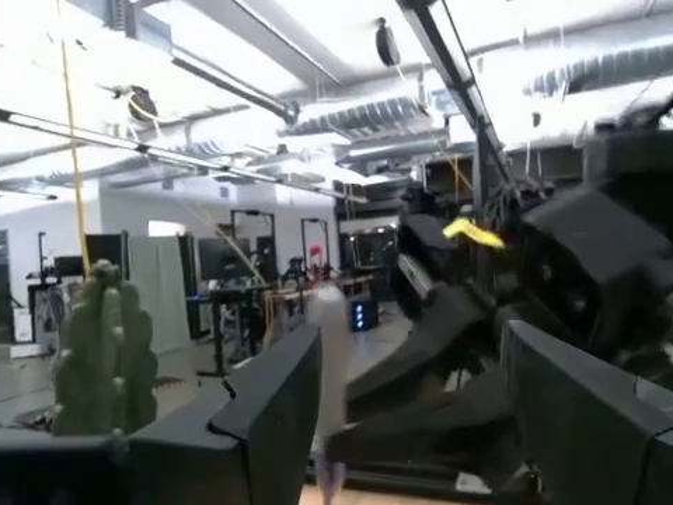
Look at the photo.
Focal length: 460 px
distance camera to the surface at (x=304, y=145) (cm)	585
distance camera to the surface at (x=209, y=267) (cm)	502
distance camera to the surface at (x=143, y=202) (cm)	586
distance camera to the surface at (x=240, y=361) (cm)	507
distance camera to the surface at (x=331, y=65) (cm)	458
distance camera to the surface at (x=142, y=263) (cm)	581
